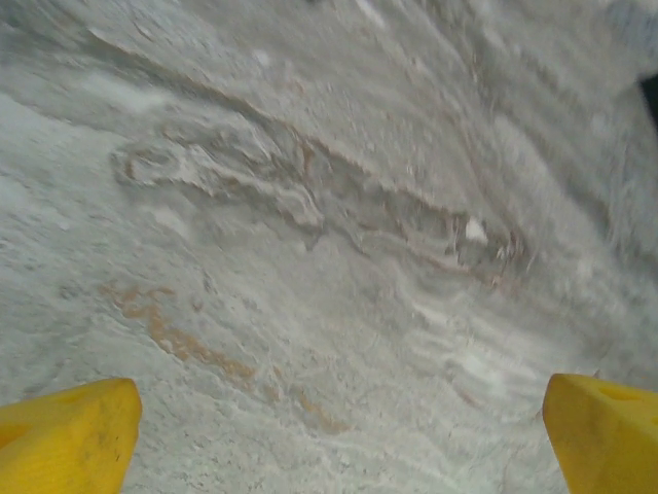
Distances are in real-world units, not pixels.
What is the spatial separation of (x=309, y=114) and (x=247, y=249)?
0.095 m

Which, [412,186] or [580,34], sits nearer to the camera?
[412,186]

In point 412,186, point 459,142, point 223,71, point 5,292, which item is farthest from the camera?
point 459,142

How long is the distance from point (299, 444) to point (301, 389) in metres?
0.023

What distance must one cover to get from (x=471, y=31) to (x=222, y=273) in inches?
12.92

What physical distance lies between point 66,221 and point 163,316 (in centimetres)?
5.3

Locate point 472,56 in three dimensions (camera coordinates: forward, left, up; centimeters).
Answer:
(35.3, -12.2, 16.9)

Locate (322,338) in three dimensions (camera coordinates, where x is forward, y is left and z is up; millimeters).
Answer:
(200, 6, -45)

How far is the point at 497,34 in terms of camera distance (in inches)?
15.30

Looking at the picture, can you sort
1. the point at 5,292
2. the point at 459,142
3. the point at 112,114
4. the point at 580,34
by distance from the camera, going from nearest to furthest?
1. the point at 5,292
2. the point at 112,114
3. the point at 459,142
4. the point at 580,34

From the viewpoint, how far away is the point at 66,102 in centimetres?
17.1

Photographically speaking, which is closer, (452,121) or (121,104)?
(121,104)

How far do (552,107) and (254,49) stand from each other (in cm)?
31.9

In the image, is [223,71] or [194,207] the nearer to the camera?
[194,207]

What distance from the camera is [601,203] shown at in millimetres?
396

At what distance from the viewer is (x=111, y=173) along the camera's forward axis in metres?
0.172

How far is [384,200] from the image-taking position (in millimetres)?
248

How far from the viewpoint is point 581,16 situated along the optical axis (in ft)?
1.715

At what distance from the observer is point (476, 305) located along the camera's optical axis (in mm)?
262

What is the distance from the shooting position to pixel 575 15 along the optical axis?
51.3cm

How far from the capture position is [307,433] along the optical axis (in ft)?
0.597

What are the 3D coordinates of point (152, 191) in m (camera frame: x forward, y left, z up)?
(0.179, 0.081, 0.025)

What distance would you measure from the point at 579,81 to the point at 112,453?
0.548 metres
